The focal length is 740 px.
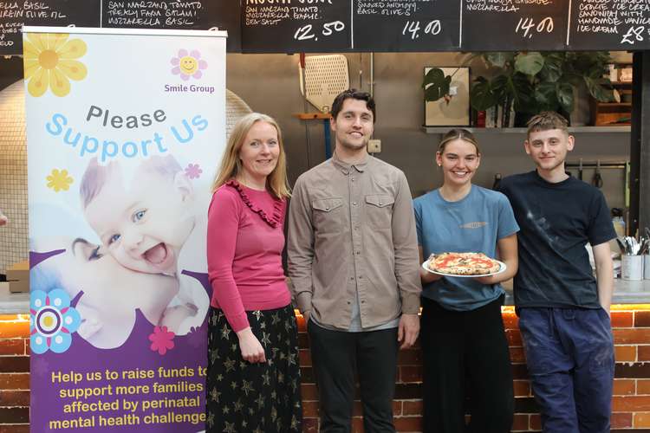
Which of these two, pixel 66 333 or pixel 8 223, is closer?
pixel 66 333

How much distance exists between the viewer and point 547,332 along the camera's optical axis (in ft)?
9.94

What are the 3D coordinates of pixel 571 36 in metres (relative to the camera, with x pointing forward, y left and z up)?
(3.82, -1.28, 0.93)

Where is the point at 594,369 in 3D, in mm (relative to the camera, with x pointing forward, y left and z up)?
(2975, -1084, -616)

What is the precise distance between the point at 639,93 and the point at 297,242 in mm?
2164

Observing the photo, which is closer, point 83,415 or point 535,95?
point 83,415

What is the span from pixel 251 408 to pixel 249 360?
0.59 ft

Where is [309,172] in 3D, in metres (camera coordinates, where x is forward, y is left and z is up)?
(2.87, 0.06, 0.17)

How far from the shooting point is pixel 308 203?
283cm

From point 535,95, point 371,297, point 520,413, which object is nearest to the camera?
point 371,297

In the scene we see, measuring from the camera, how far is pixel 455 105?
579 centimetres

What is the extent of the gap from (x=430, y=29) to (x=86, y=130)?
184cm

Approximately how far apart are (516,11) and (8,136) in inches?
110

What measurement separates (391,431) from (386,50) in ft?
6.32

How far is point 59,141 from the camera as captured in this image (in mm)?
2865

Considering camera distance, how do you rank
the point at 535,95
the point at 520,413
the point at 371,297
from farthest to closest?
the point at 535,95 > the point at 520,413 > the point at 371,297

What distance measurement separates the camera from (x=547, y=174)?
3.01m

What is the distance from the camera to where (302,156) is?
5.97 meters

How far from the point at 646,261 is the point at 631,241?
134 mm

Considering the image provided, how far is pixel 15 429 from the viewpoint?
3.31m

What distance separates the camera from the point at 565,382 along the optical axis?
9.92 feet

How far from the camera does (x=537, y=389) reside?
3.05 meters

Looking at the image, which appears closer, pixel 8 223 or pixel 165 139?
pixel 165 139
